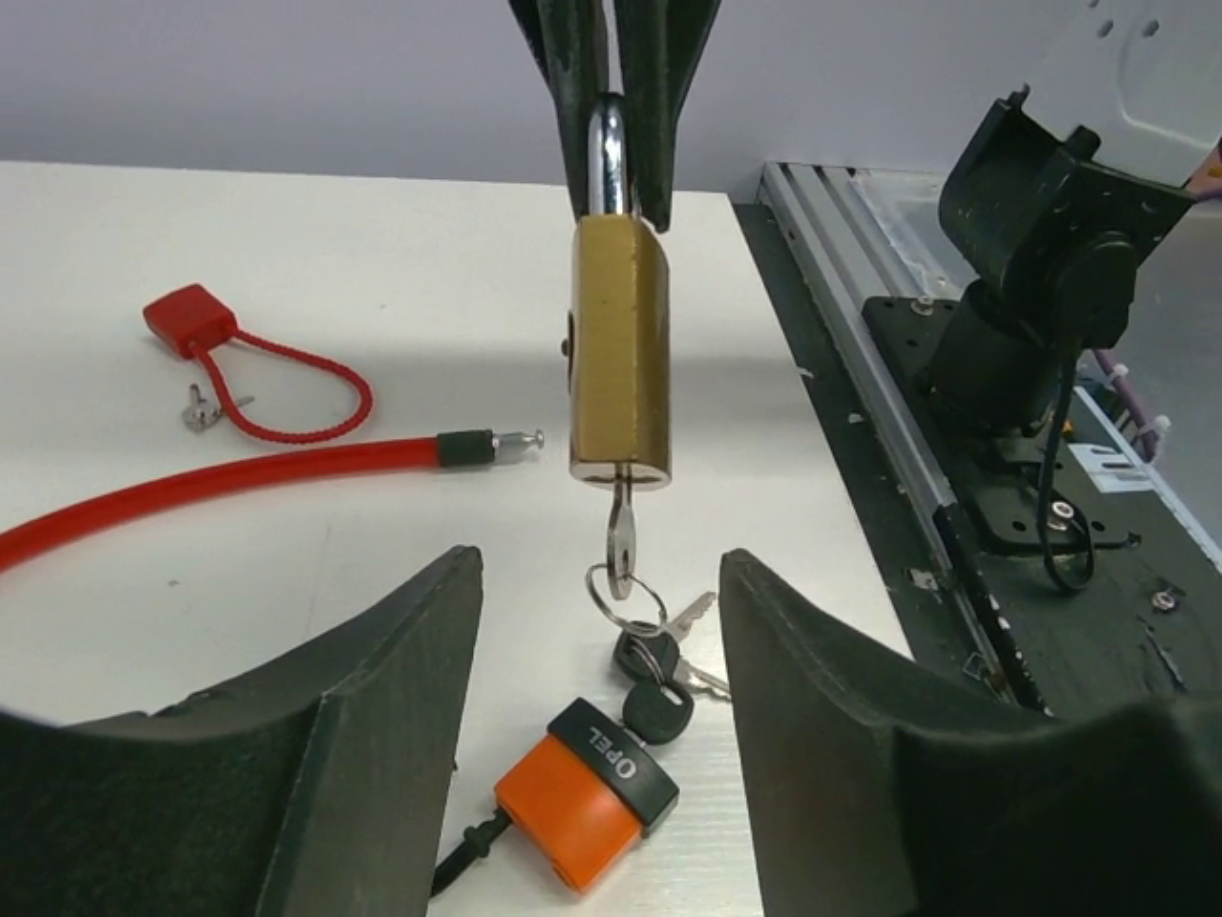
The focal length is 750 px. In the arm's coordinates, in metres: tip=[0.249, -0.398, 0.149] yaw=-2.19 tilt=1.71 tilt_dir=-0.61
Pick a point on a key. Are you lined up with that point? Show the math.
Key: pixel (655, 715)
Going straight down, the gripper lands at: (596, 563)
Offset right in the picture ≈ 0.028 m
Offset up in the picture ≈ 0.033 m (as if seen from straight overhead; perspective puts the point's pixel below the landing spot)
Picture right, in the arm's axes = (cos(yaw), sin(yaw)) = (cos(-2.19), sin(-2.19)) = (-0.580, -0.814)
Picture up, in the arm's axes = (-sin(yaw), cos(yaw)) = (0.814, -0.580)
Move = offset right × picture right + offset up × picture up = 0.028 × (-0.580, -0.814) + 0.033 × (0.814, -0.580) = (0.011, -0.042) m
Goal = tip + move = (0.249, -0.398) + (0.011, -0.042) = (0.260, -0.440) m
Length of the move = √(0.011² + (-0.042)²) = 0.043 m
Lined up (within 0.02 m)? 0.043 ≥ 0.02, so no
